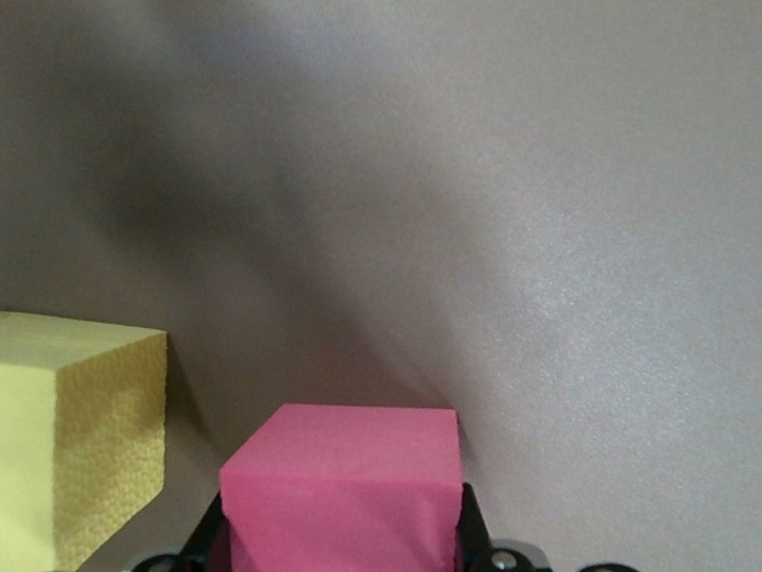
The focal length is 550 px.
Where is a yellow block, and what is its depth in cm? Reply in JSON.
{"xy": [44, 407], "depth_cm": 13.5}
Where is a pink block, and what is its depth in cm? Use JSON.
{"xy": [343, 497], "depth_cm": 13.2}
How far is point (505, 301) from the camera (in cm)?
17.9
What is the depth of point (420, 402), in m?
0.185
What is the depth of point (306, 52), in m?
0.175
